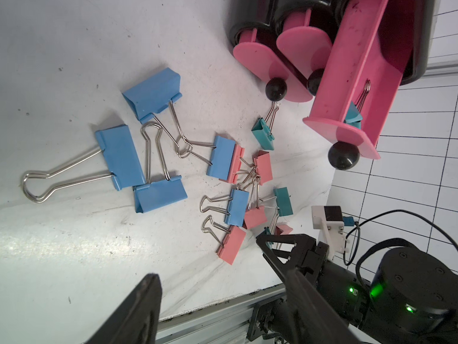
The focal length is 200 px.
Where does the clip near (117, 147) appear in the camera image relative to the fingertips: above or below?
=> Above.
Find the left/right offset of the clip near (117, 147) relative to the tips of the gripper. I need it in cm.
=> 8 to the left
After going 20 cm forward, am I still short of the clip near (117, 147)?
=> No.
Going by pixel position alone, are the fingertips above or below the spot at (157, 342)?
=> Above.
